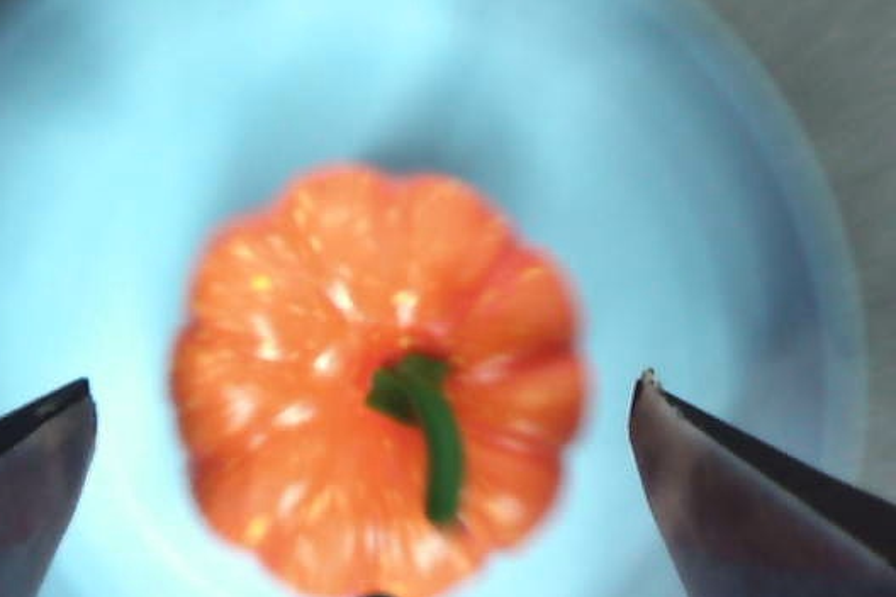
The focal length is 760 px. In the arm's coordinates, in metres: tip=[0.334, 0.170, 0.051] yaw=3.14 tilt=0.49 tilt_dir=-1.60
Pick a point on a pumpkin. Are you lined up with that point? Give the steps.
Pumpkin: at (379, 375)
Spot straight below the gripper: (365, 400)
Gap right in the picture: about 0.002 m
Gap up in the picture: about 0.005 m
Picture right, in the arm's axes = (cos(yaw), sin(yaw)) = (cos(3.14), sin(3.14)) = (-1.000, 0.002)
Picture up, in the arm's axes = (-sin(yaw), cos(yaw)) = (-0.002, -1.000)
Move = gap right * picture right + gap up * picture up = 0.002 * (-1.000, 0.002) + 0.005 * (-0.002, -1.000) = (-0.002, -0.005) m
Target = tip + move = (0.334, 0.170) + (-0.002, -0.005) = (0.332, 0.165) m
Length of the move = sqrt((-0.002)^2 + (-0.005)^2) = 0.005 m
Lined up (within 0.02 m)? 0.005 < 0.02, so yes
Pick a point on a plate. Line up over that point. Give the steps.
Plate: at (67, 187)
Spot straight below the gripper: (365, 400)
Gap right in the picture: about -0.066 m
Gap up in the picture: about 0.044 m
Picture right, in the arm's axes = (cos(yaw), sin(yaw)) = (cos(3.14), sin(3.14)) = (-1.000, 0.002)
Picture up, in the arm's axes = (-sin(yaw), cos(yaw)) = (-0.002, -1.000)
Move = gap right * picture right + gap up * picture up = -0.066 * (-1.000, 0.002) + 0.044 * (-0.002, -1.000) = (0.066, -0.044) m
Target = tip + move = (0.334, 0.170) + (0.066, -0.044) = (0.400, 0.126) m
Length of the move = sqrt(0.066^2 + (-0.044)^2) = 0.079 m
Lined up to begin with (within 0.02 m)? 0.079 >= 0.02, so no
